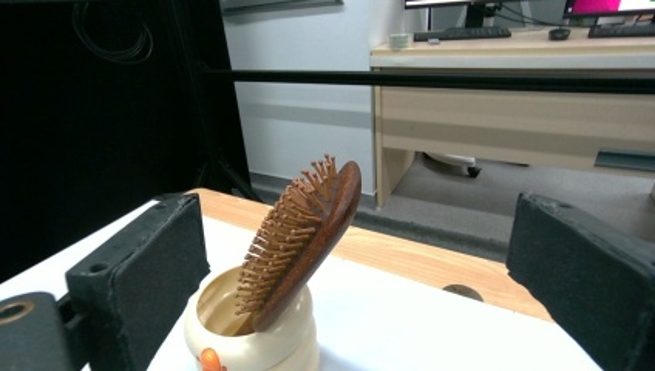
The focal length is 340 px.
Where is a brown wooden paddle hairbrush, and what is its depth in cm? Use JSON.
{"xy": [306, 223], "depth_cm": 18.8}
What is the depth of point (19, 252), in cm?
113.9
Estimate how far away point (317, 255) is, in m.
0.187
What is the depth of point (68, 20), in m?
1.149
